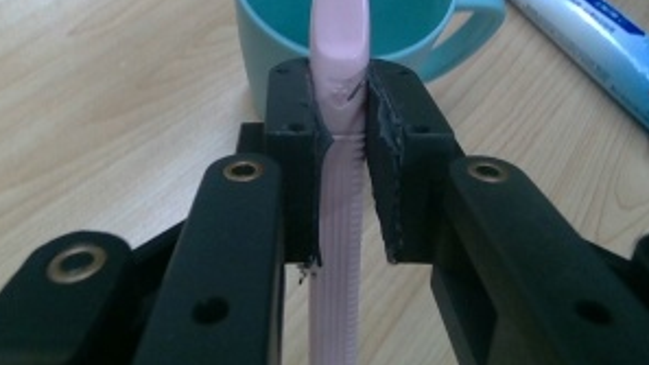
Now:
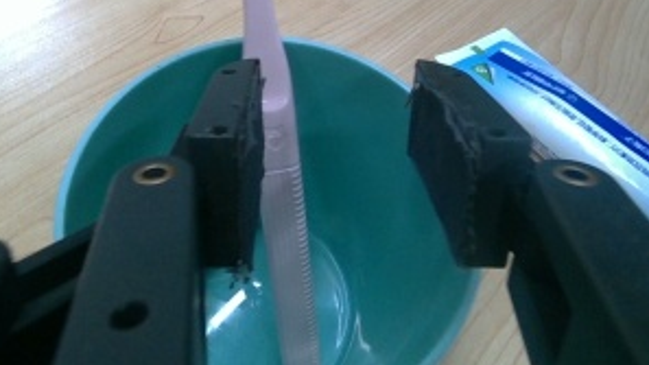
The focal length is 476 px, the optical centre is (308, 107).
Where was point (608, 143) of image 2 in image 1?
[582, 6]
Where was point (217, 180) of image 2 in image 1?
on the gripper
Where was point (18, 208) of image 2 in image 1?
[159, 51]
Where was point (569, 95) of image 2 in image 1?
out of view
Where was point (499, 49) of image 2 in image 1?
out of view
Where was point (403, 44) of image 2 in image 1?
out of view
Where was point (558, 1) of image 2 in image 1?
out of view
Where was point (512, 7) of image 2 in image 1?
out of view
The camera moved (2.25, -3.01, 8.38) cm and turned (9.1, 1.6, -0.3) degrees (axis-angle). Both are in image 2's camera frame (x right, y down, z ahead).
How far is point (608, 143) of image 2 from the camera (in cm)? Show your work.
In image 1: (582, 6)
Lens distortion: small
Without the rotation = (582, 6) rotated by (-9.1, -1.6, 0.3) degrees = (560, 85)
Disparity in y = 85 - 143 = -58 px
Pixels from centre = 85 - 107 = -22 px
Depth = (focal length * move down - pixels from centre * move ahead) / disparity = (476 * (-3.01) - (-22) * 8.38) / (-58) = (-1432.76 - (-184.36)) / (-58) = -1248.4 / (-58) = 21.5 cm
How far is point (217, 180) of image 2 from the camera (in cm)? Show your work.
In image 1: it moves with the camera, so can't triangulate
Depth by eye ~ 7.5 cm
